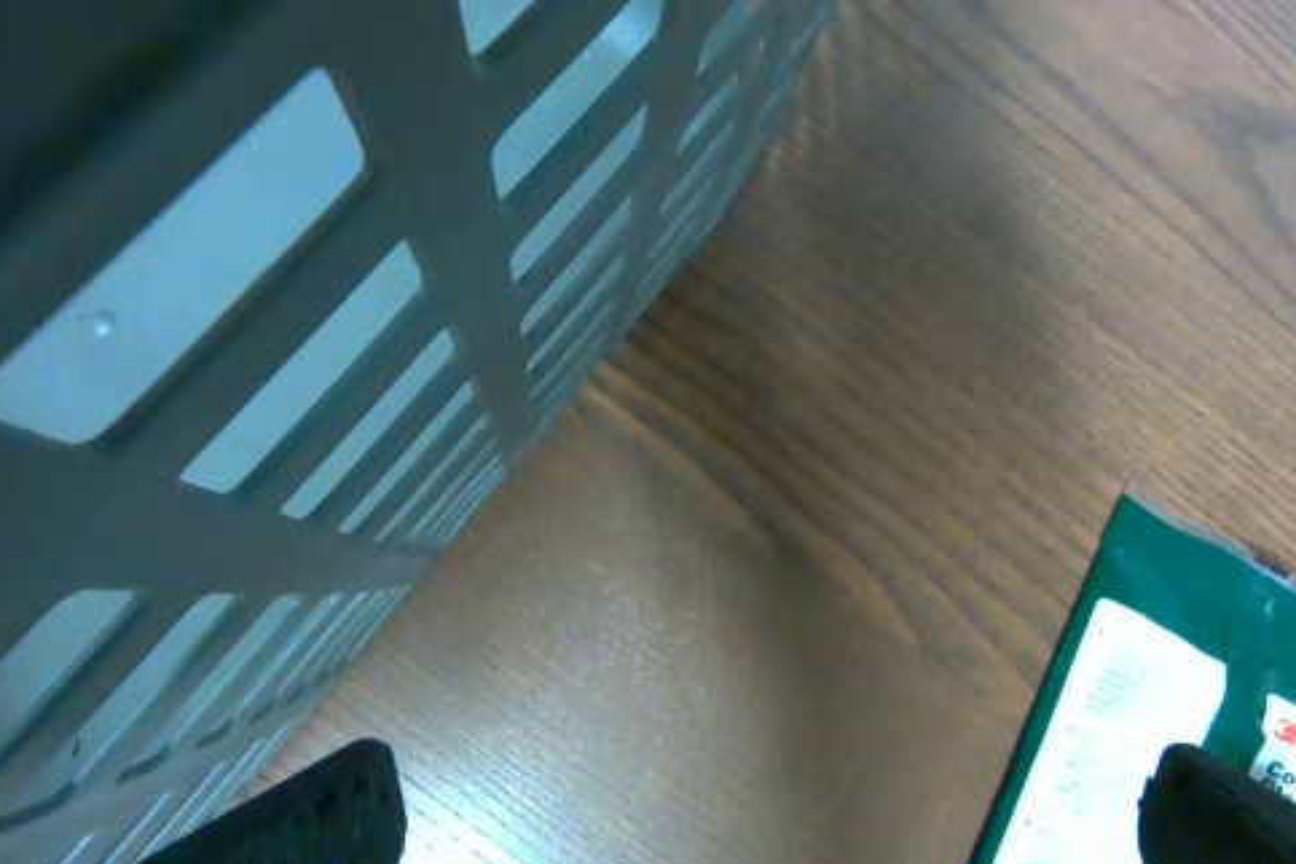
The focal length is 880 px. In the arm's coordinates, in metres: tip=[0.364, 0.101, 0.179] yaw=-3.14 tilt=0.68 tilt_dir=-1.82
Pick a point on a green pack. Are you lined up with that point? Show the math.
Green pack: at (1208, 658)
Where the gripper would land, going straight down: (644, 706)
Error right in the image ≈ 0.195 m
Error up in the image ≈ 0.017 m
Image right, in the arm's axes = (cos(yaw), sin(yaw)) = (cos(-3.14), sin(-3.14)) = (-1.000, -0.002)
Image up, in the arm's axes = (-sin(yaw), cos(yaw)) = (0.002, -1.000)
Move = error right × image right + error up × image up = 0.195 × (-1.000, -0.002) + 0.017 × (0.002, -1.000) = (-0.195, -0.017) m
Goal = tip + move = (0.364, 0.101) + (-0.195, -0.017) = (0.169, 0.084) m
Length of the move = √((-0.195)² + (-0.017)²) = 0.196 m
Lined up (within 0.02 m)? 0.196 ≥ 0.02, so no
